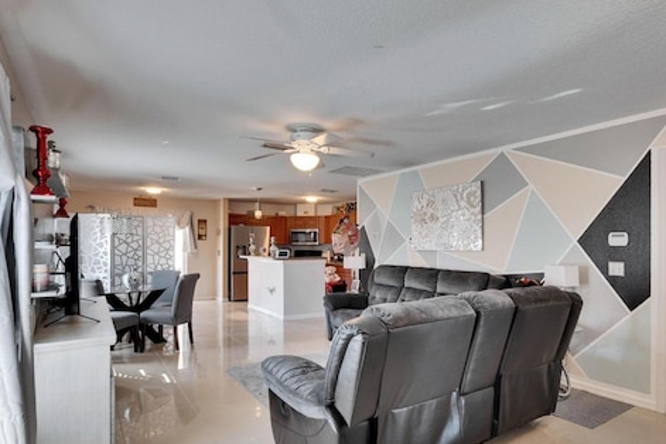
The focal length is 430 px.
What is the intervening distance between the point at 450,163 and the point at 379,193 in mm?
1451

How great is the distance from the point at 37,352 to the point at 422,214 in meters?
4.34

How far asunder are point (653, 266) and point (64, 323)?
434 cm

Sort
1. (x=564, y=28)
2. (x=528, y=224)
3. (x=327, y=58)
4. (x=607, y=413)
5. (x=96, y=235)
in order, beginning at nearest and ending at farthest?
(x=564, y=28), (x=327, y=58), (x=607, y=413), (x=528, y=224), (x=96, y=235)

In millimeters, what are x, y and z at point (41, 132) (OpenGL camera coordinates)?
(-1718, 524, -2750)

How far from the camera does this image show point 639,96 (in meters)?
3.01

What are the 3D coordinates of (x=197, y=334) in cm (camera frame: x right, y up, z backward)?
(-196, -165, -633)

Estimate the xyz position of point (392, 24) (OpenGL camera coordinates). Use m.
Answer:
(0.31, 0.99, -2.21)

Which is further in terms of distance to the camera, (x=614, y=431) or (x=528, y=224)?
(x=528, y=224)

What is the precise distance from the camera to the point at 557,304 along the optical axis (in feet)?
8.58

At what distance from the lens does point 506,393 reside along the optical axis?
259cm

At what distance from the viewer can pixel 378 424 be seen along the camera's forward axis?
2077mm

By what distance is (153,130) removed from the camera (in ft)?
14.2

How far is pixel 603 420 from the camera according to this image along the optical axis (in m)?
2.98

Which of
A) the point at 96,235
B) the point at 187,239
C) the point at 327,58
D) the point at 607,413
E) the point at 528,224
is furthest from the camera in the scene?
the point at 187,239

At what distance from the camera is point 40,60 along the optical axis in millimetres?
2818

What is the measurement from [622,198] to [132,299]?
5.65 m

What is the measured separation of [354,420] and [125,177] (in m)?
6.48

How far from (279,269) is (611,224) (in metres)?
5.37

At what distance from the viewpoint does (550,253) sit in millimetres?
4044

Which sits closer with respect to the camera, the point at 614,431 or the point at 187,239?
the point at 614,431

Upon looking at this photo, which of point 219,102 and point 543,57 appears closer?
point 543,57

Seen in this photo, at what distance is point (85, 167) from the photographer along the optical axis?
640 cm
